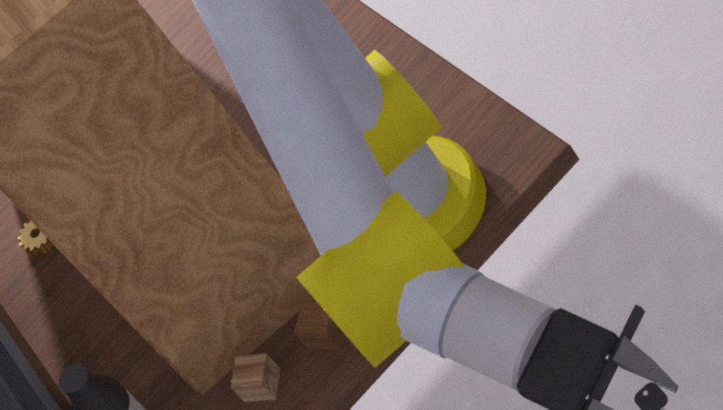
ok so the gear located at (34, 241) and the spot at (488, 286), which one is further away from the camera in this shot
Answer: the gear located at (34, 241)
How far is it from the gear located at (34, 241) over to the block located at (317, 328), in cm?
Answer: 37cm
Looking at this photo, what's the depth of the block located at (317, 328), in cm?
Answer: 262cm
